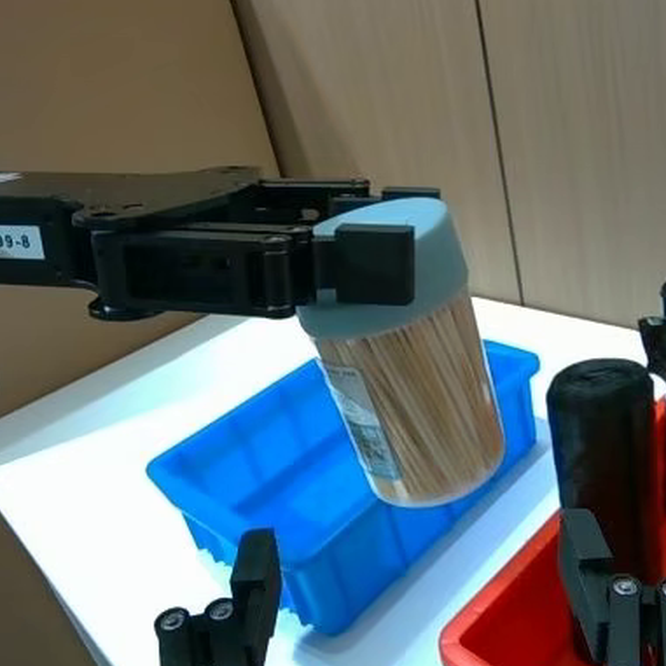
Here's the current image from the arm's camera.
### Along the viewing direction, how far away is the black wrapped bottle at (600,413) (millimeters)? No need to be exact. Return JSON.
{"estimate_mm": 278}

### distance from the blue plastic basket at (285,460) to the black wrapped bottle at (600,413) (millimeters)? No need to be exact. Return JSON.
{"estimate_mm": 332}

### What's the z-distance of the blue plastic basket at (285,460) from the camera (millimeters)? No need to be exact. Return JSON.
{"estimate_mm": 551}

